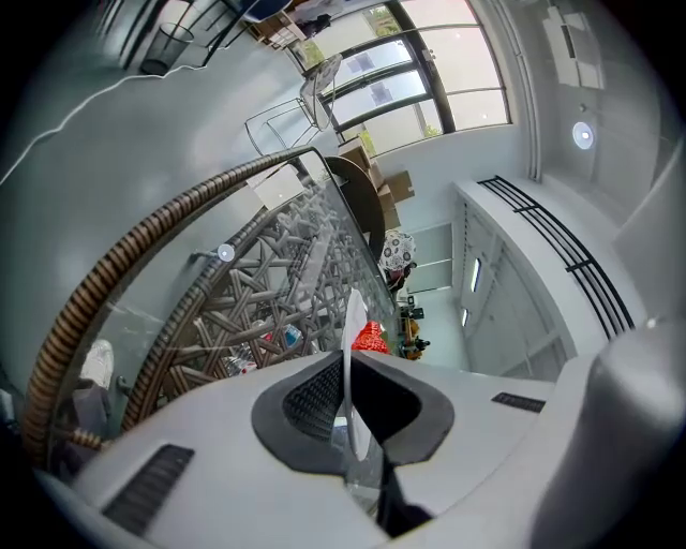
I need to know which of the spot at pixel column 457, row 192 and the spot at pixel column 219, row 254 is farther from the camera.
the spot at pixel column 457, row 192

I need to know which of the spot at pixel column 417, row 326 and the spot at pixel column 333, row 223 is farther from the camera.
the spot at pixel column 417, row 326

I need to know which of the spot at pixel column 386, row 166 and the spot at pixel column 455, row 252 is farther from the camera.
the spot at pixel column 455, row 252

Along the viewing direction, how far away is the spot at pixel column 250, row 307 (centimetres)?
11 centimetres

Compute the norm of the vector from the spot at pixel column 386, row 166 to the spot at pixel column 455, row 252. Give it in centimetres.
312 centimetres

